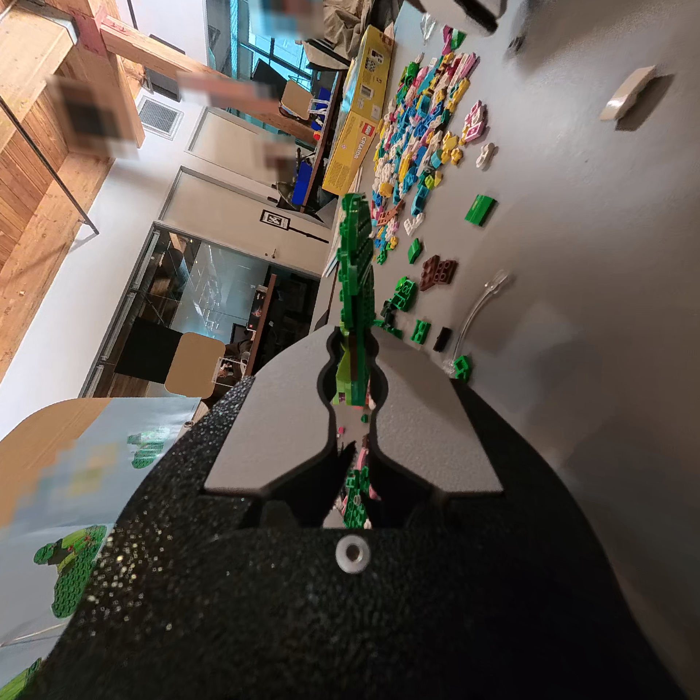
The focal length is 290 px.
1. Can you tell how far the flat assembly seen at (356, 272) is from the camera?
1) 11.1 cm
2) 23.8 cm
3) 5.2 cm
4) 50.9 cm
1
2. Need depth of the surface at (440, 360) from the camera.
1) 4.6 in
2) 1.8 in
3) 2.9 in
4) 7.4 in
4
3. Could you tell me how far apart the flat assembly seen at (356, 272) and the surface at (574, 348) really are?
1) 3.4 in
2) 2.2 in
1
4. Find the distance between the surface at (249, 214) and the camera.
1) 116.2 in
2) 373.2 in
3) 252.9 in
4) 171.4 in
4
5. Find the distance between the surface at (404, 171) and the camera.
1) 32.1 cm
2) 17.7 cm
1
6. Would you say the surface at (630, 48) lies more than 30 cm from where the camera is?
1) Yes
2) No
2
